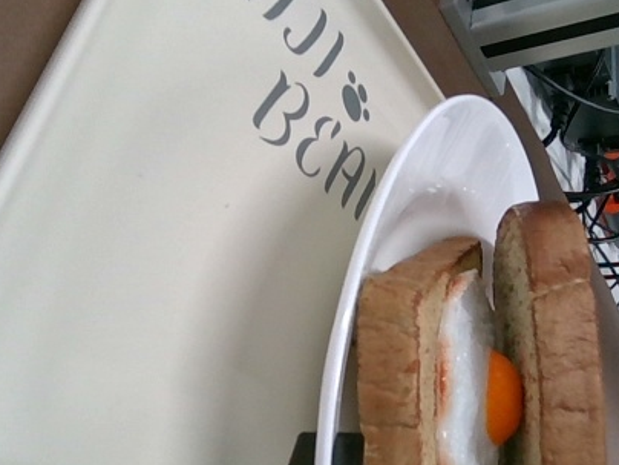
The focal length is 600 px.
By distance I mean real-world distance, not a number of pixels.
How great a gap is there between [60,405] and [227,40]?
11.2cm

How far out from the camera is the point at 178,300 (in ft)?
0.513

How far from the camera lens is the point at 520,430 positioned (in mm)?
184

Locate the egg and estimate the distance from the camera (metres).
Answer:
[504,398], 0.187 metres

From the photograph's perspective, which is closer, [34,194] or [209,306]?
[34,194]

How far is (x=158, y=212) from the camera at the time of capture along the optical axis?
15.4 centimetres

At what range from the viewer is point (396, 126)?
0.264 m

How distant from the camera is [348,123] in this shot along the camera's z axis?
0.764 feet

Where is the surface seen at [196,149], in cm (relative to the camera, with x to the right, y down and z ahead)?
(-3.1, -2.3, 16.8)

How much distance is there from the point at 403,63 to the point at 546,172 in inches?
10.06

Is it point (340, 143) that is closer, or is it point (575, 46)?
point (340, 143)

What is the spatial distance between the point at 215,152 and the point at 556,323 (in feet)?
0.368

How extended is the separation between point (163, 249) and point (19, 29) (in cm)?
5.8

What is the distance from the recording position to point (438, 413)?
168mm

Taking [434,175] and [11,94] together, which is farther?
[434,175]

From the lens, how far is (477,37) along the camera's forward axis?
1.118 feet

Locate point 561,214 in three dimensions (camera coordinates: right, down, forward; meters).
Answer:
(0.081, -0.006, 0.184)

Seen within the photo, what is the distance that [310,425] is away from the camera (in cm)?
19.3
